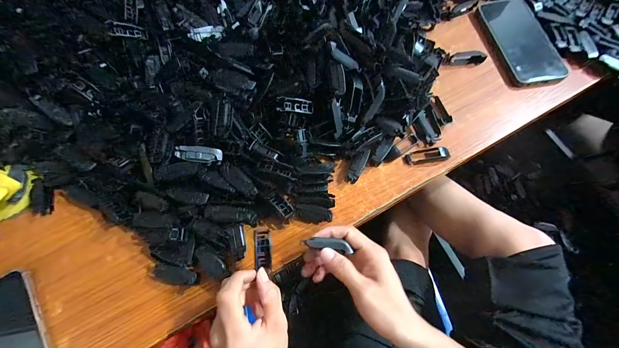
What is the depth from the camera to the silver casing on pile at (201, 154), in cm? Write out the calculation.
Edge pixels: (173, 150), (223, 157)
Actual size across the view ≈ 5.6 cm
Size in the image = √((223 − 173)² + (157 − 150)²) = 50 px
Focal length ≈ 270 px
Depth = focal length × actual size ÷ size in the image = 270 × 5.6 ÷ 50 = 30.2 cm
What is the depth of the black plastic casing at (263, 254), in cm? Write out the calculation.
Edge pixels: (266, 229), (268, 273)
Actual size across the view ≈ 4.5 cm
Size in the image = √((268 − 266)² + (273 − 229)²) = 44 px
Depth = focal length × actual size ÷ size in the image = 270 × 4.5 ÷ 44 = 27.6 cm
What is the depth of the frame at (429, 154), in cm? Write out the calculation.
Edge pixels: (403, 159), (449, 152)
Actual size across the view ≈ 6.1 cm
Size in the image = √((449 − 403)² + (159 − 152)²) = 47 px
Depth = focal length × actual size ÷ size in the image = 270 × 6.1 ÷ 47 = 35.0 cm
